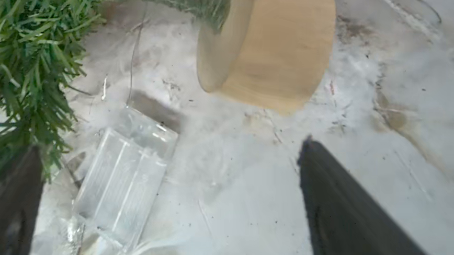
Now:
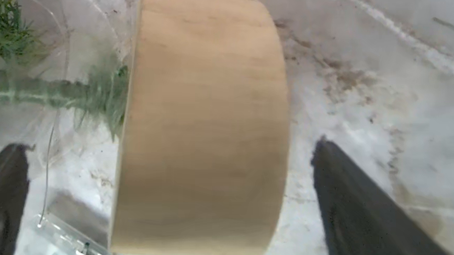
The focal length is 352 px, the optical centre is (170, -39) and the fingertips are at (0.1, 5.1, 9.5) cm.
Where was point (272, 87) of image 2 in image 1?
[327, 6]
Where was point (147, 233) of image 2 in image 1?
[249, 73]
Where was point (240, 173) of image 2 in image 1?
[307, 47]
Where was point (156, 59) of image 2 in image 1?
out of view
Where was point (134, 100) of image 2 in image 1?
out of view
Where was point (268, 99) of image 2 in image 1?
[325, 11]
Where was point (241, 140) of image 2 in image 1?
[309, 30]
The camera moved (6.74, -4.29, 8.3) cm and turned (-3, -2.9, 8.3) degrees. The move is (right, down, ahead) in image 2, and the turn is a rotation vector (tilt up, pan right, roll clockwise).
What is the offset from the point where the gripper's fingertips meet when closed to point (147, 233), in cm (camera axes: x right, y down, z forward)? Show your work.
Same point in image 1: (249, 73)
Lens distortion: small
With the camera's turn undone = (249, 73) rotated by (3, 2.9, -8.3) degrees = (281, 41)
Parallax in y = 41 - 233 = -192 px
Pixels from centre = 41 - (-39) = 80 px
Depth = (focal length * move down - pixels from centre * move ahead) / parallax = (352 * (-4.29) - 80 * 8.3) / (-192) = (-1510.08 - 664) / (-192) = -2174.08 / (-192) = 11.3 cm
Right of the camera ≈ -0.7 cm
Down from the camera ≈ 8.2 cm
Offset = (right, down, depth) - fingertips = (-0.7, 8.2, 11.3) - (0.1, 5.1, 9.5) = (-0.8, 3.1, 1.8) cm
Between the fingers? no
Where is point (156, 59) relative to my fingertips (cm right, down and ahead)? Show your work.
Same point in image 1: out of view, so can't triangulate
Estimated depth ≈ 10.7 cm
Right of the camera ≈ -0.4 cm
Down from the camera ≈ 2.8 cm
Offset = (right, down, depth) - fingertips = (-0.4, 2.8, 10.7) - (0.1, 5.1, 9.5) = (-0.5, -2.3, 1.2) cm
Between the fingers? no
